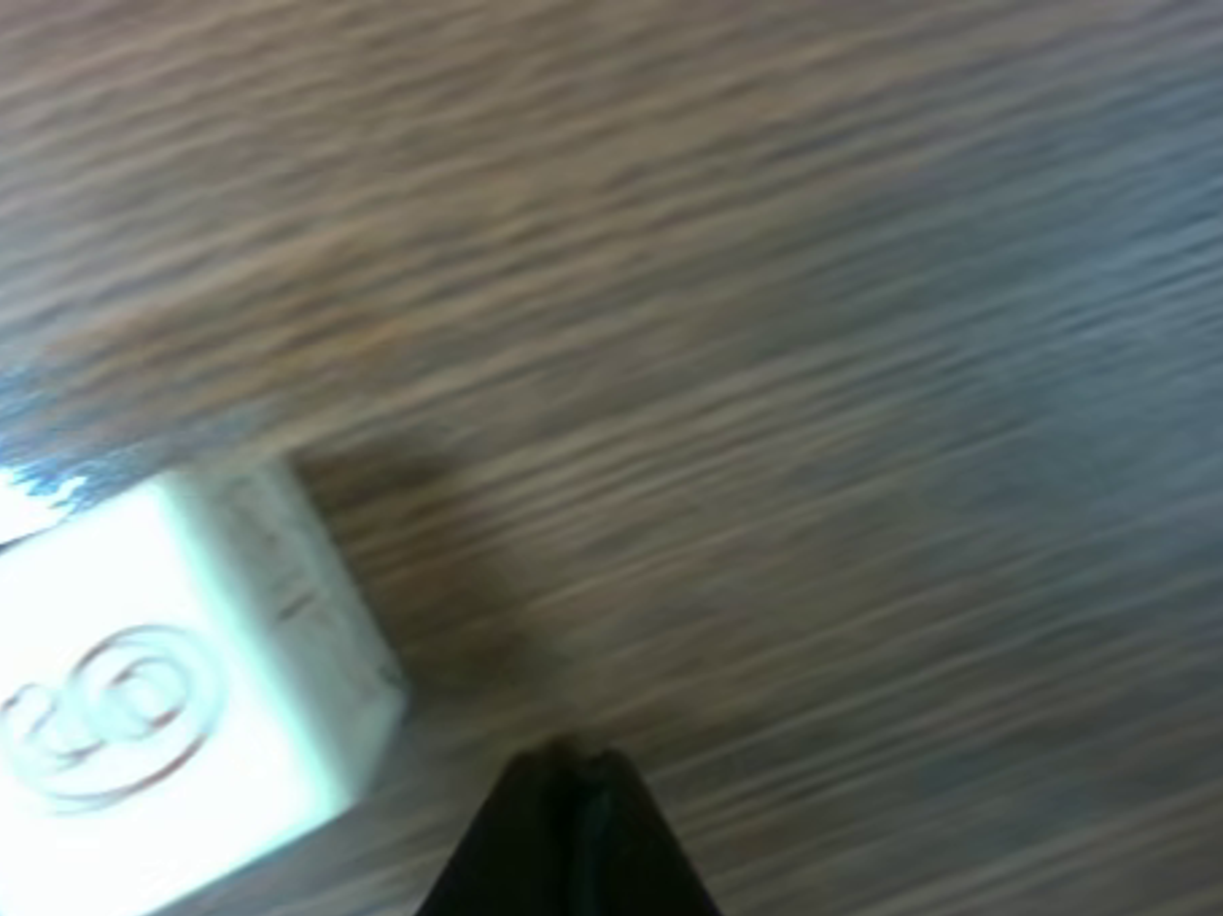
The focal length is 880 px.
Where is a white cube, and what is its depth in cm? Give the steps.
Position in the image: (127, 699)
Opposite edges: (42, 534), (217, 877)
Apparent size = √((217 − 42)² + (877 − 534)²) = 385 px
Real size ≈ 3.0 cm
Depth = focal length × real size / apparent size = 880 × 3.0 / 385 = 6.9 cm
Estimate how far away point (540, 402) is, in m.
0.097
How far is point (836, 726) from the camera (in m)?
0.101
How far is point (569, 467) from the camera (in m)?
0.097
